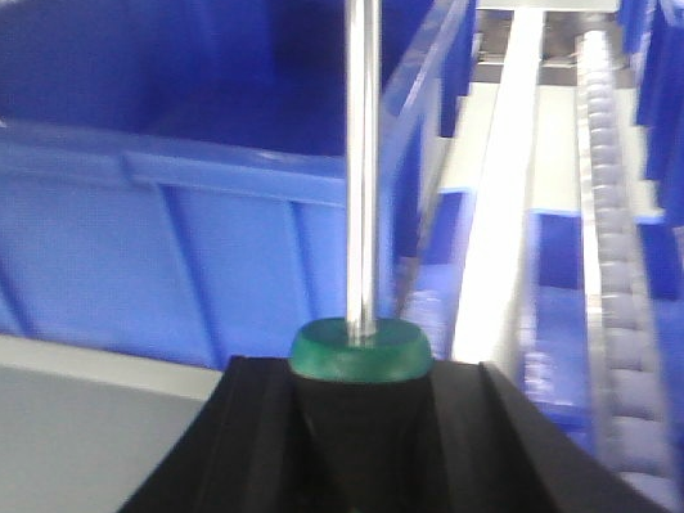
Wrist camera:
- nearest to cam (the spot at pixel (214, 462)|the spot at pixel (22, 142)): The spot at pixel (214, 462).
- nearest to cam (the spot at pixel (104, 431)|the spot at pixel (313, 162)): The spot at pixel (313, 162).
- nearest to cam (the spot at pixel (404, 306)|the spot at pixel (106, 437)): The spot at pixel (106, 437).
- the spot at pixel (464, 247) camera distance: 47.1cm.
- distance from the spot at pixel (464, 247) to the spot at pixel (106, 437): 26.9cm.
- the spot at pixel (22, 142) distance from the spot at pixel (404, 306): 25.4cm.
